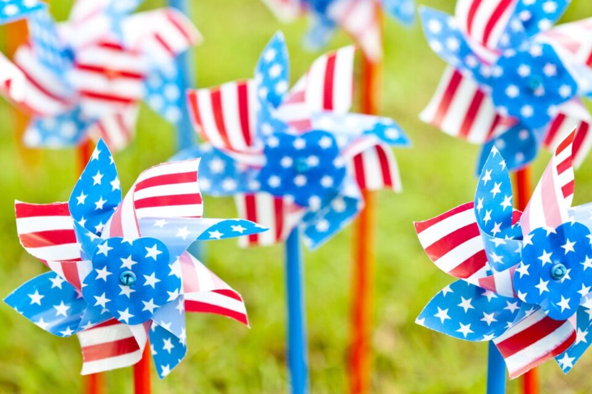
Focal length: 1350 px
breadth of the american flag pinwheel seen at (126,264): 98 mm
distance between the american flag pinwheel seen at (126,264) and the blue plastic stick seen at (296,313): 131 mm
the blue pinwheel blade seen at (468,312) width, estimated: 22 mm
